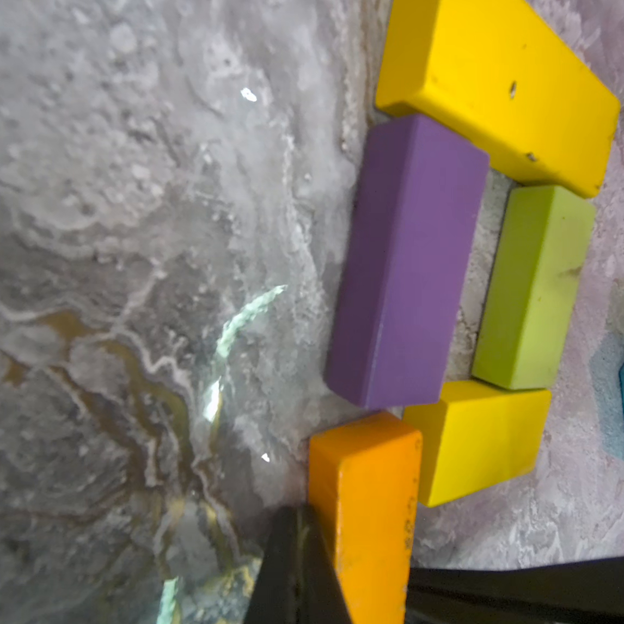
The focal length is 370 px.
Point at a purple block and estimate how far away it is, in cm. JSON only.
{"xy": [406, 258], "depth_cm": 8.1}
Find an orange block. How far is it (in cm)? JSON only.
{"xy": [366, 513], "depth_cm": 9.1}
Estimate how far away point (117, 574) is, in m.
0.076
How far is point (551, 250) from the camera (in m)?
0.113
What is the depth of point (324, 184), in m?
0.084
